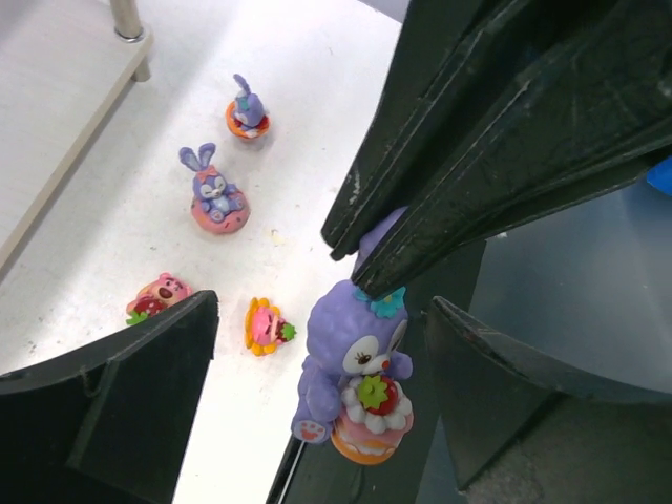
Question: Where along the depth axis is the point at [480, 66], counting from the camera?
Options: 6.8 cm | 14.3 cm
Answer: 6.8 cm

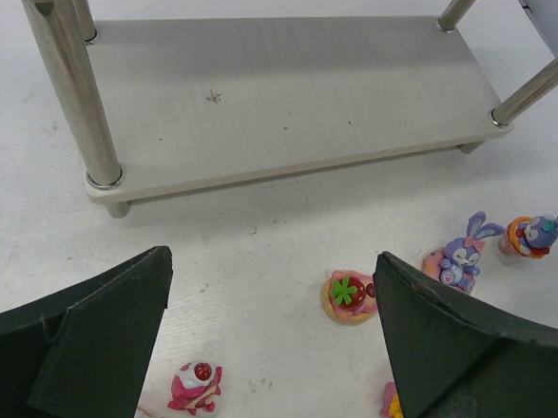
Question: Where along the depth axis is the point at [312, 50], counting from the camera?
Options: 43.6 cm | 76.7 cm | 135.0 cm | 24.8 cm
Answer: 43.6 cm

